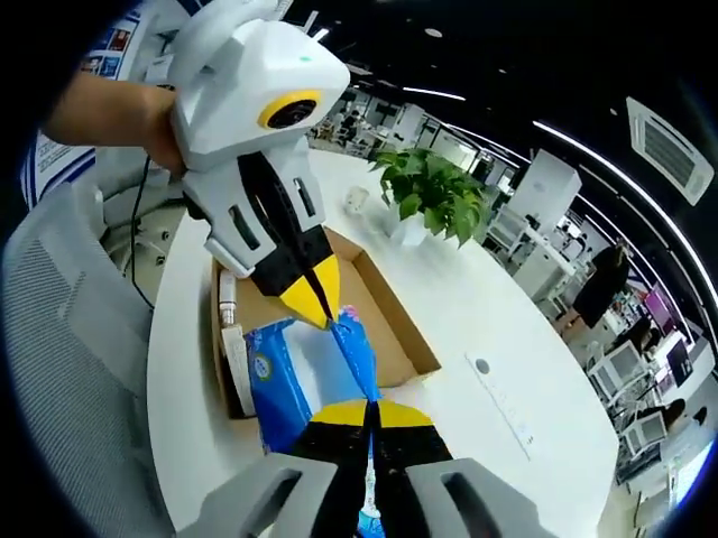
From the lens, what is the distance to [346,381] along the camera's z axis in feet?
0.455

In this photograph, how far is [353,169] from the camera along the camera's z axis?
1.285 meters

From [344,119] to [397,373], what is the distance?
6.146 meters

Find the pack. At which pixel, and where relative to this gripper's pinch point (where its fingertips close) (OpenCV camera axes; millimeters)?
(303, 376), offset (-53, 0, 10)

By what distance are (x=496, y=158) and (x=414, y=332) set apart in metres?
6.269

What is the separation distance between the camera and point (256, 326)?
33.9 cm

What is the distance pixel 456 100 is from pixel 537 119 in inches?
91.41

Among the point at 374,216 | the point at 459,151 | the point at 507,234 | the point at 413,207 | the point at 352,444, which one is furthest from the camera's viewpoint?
the point at 459,151

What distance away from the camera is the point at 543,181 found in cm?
378.7

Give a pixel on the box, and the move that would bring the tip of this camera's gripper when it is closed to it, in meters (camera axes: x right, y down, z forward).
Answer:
(369, 307), offset (-0.011, -0.020, 0.303)

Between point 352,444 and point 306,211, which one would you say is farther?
point 306,211

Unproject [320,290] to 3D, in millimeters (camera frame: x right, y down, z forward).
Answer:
(-32, 2, 151)

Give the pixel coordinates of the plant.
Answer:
[432, 192]

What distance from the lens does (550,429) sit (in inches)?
14.50

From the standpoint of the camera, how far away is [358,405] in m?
0.099

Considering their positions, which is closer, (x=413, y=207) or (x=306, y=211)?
(x=306, y=211)

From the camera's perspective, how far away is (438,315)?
53.4 cm

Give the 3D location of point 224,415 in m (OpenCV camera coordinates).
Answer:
(-0.182, 0.160, 0.226)

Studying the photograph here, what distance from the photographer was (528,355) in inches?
21.73

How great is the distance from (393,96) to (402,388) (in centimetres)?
697.3
